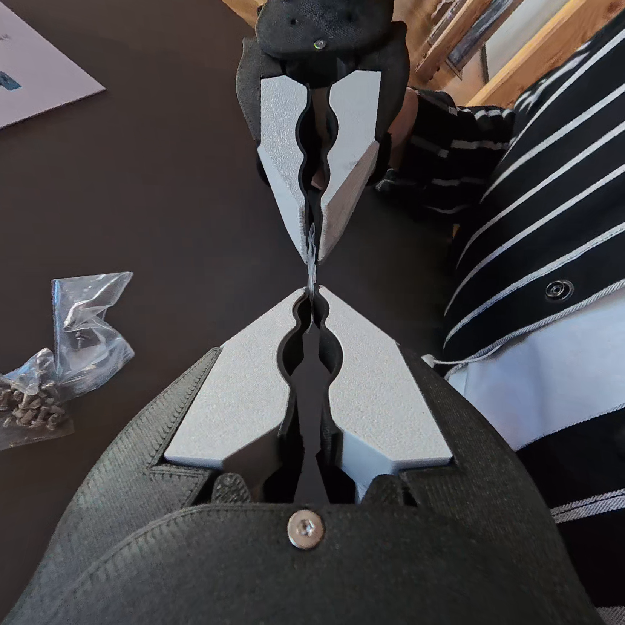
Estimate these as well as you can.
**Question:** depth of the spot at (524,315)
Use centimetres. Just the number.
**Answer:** 20.3

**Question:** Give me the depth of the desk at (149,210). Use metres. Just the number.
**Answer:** 0.185

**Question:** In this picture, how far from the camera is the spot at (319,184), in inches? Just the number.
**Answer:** 8.5

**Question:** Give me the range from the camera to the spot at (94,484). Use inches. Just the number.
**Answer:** 2.4

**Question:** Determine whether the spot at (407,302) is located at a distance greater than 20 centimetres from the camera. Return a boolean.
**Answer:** True

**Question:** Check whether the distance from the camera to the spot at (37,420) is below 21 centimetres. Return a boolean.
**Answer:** True

